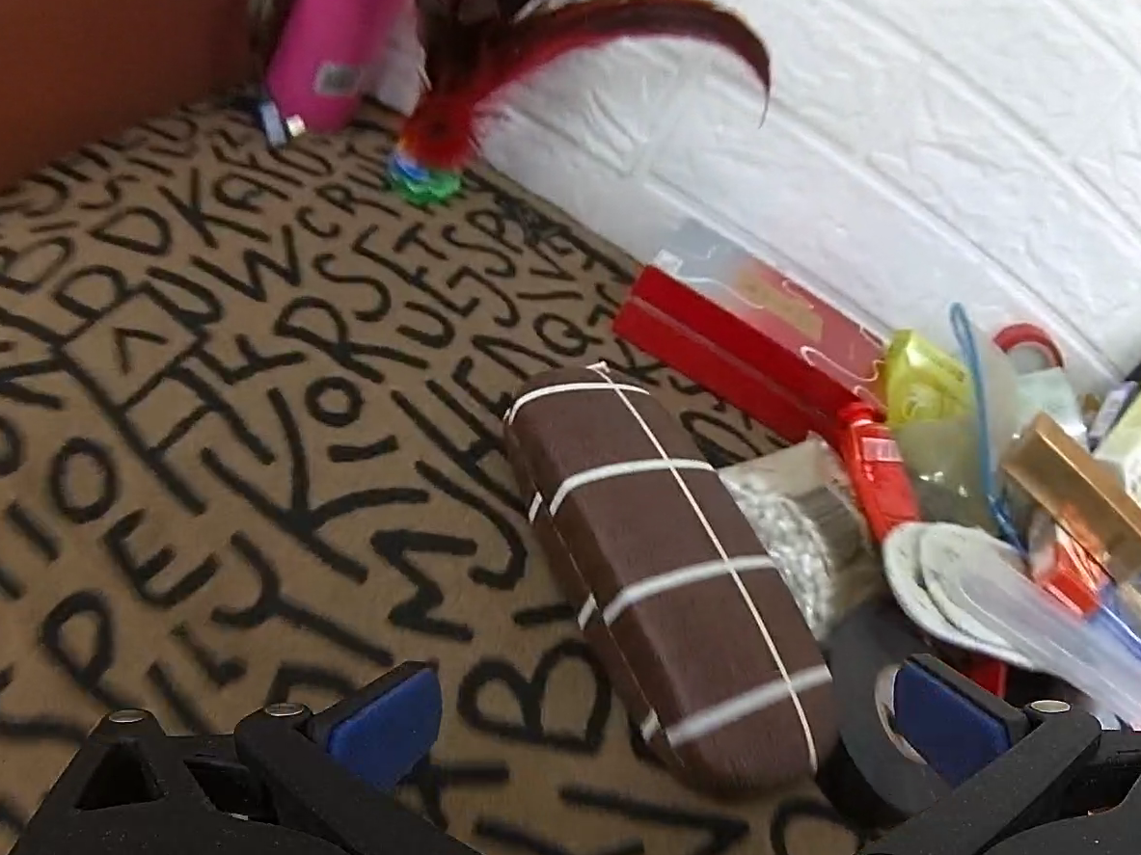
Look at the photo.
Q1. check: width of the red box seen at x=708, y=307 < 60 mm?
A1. No.

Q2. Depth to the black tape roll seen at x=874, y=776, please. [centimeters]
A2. 21.4 cm.

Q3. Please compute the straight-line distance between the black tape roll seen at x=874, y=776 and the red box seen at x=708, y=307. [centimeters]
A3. 22.0 cm.

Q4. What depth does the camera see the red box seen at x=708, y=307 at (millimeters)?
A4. 332 mm.

